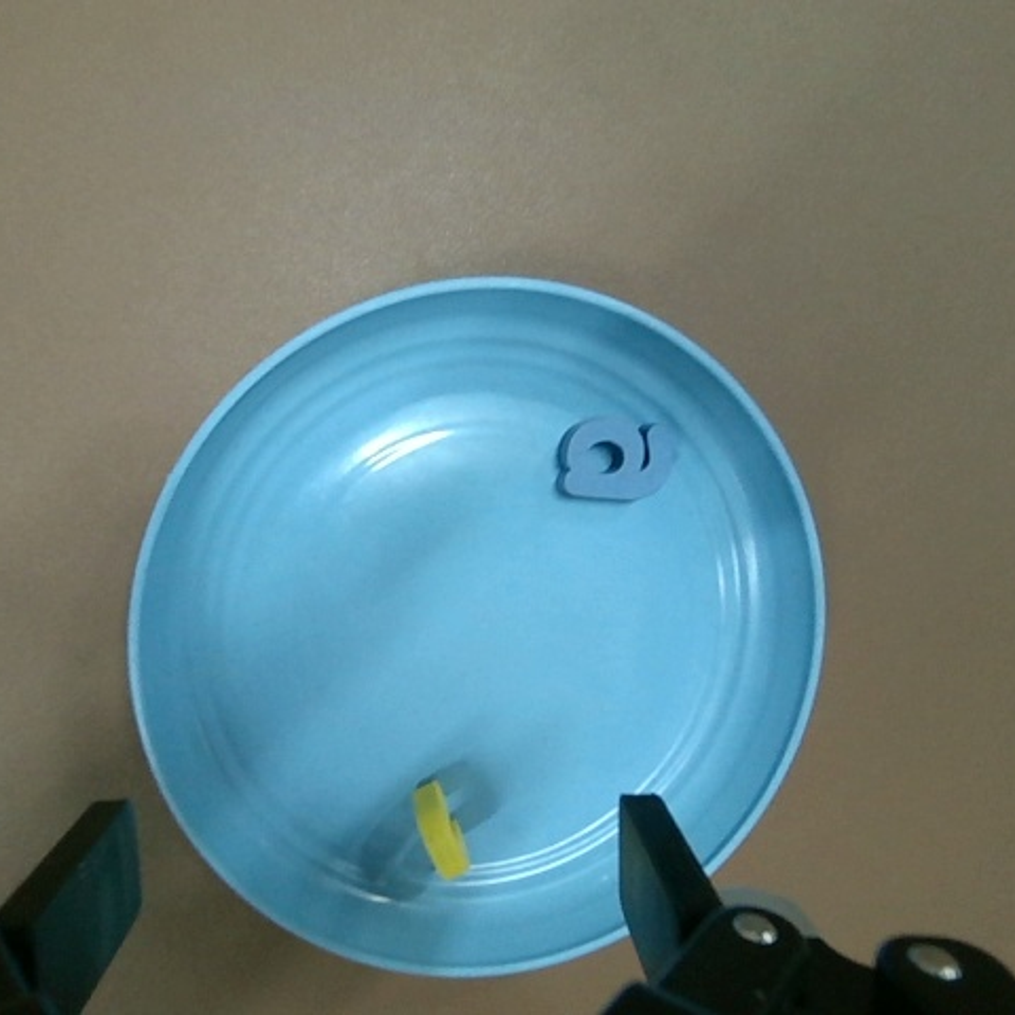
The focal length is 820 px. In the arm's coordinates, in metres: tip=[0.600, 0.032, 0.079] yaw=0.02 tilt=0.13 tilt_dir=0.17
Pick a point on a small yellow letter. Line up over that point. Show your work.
Small yellow letter: pixel (436, 825)
Where the gripper would land: (358, 685)
Offset right in the image ~ 0.020 m
Offset up in the image ~ -0.036 m
Image right, in the arm's axes = (cos(yaw), sin(yaw)) = (cos(0.02), sin(0.02)) = (1.000, 0.020)
Image up, in the arm's axes = (-sin(yaw), cos(yaw)) = (-0.020, 1.000)
Move = offset right * image right + offset up * image up = 0.020 * (1.000, 0.020) + (-0.036) * (-0.020, 1.000) = (0.021, -0.036) m
Target = tip + move = (0.600, 0.032) + (0.021, -0.036) = (0.621, -0.004) m
Distance to move = sqrt(0.021**2 + (-0.036)**2) = 0.042 m
Lined up before the move (within 0.02 m)? 0.042 >= 0.02, so no
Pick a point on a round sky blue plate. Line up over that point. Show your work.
Round sky blue plate: pixel (271, 656)
Where the gripper would land: (358, 685)
Offset right in the image ~ -0.025 m
Offset up in the image ~ 0.010 m
Image right, in the arm's axes = (cos(yaw), sin(yaw)) = (cos(0.02), sin(0.02)) = (1.000, 0.020)
Image up, in the arm's axes = (-sin(yaw), cos(yaw)) = (-0.020, 1.000)
Move = offset right * image right + offset up * image up = -0.025 * (1.000, 0.020) + 0.010 * (-0.020, 1.000) = (-0.025, 0.009) m
Target = tip + move = (0.600, 0.032) + (-0.025, 0.009) = (0.575, 0.041) m
Distance to move = sqrt((-0.025)**2 + 0.009**2) = 0.027 m
Lined up before the move (within 0.02 m)? 0.027 >= 0.02, so no
